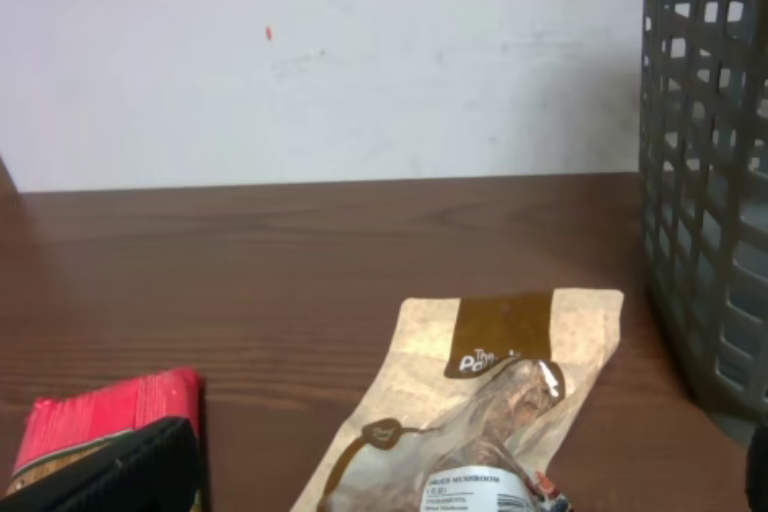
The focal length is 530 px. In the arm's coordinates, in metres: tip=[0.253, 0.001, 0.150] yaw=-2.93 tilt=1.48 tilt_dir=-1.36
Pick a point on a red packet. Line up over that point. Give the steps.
Red packet: pixel (103, 425)
Going straight down, the gripper lands: below the picture
Error right in the picture ~ -0.190 m
Error up in the picture ~ 0.130 m
Picture right, in the arm's axes = (cos(yaw), sin(yaw)) = (cos(-2.93), sin(-2.93)) = (-0.978, -0.210)
Picture up, in the arm's axes = (-sin(yaw), cos(yaw)) = (0.210, -0.978)
Move = error right * picture right + error up * picture up = -0.190 * (-0.978, -0.210) + 0.130 * (0.210, -0.978) = (0.213, -0.087) m
Target = tip + move = (0.253, 0.001) + (0.213, -0.087) = (0.466, -0.086) m
Distance to move = sqrt(0.213**2 + (-0.087)**2) = 0.230 m
Already lined up (within 0.02 m)? 0.230 >= 0.02, so no
